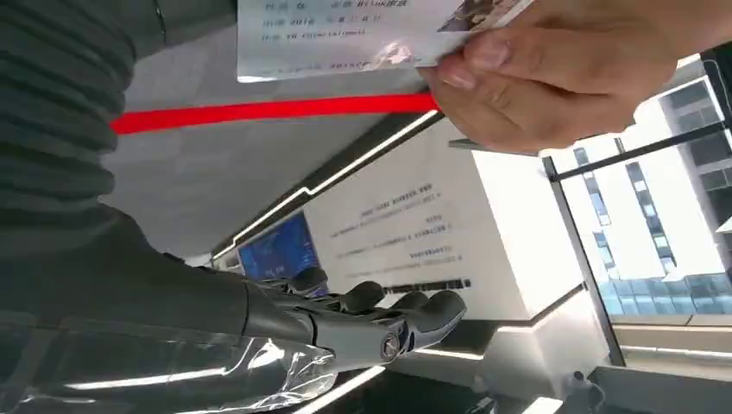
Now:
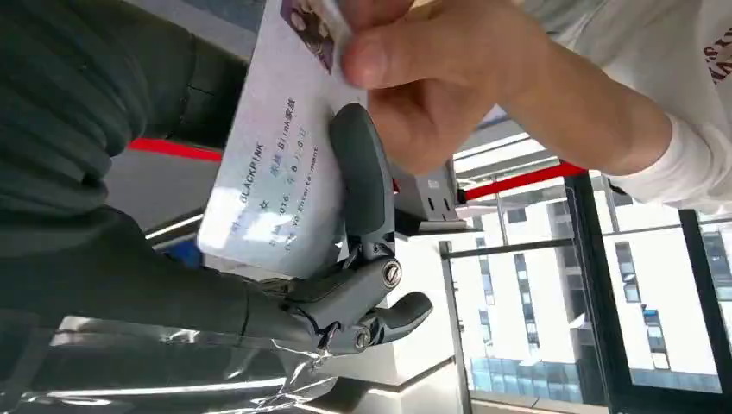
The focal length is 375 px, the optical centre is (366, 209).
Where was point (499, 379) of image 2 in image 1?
[630, 302]
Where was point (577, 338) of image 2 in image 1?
[725, 244]
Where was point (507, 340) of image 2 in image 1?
[633, 259]
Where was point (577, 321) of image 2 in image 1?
[728, 224]
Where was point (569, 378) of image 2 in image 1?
[719, 289]
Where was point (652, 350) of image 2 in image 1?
out of view
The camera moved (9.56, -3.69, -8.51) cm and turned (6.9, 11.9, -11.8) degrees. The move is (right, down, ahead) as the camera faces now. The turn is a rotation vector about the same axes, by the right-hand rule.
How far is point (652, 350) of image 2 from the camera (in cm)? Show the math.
Same point in image 1: out of view, so can't triangulate
Depth by eye ≈ 291.5 cm
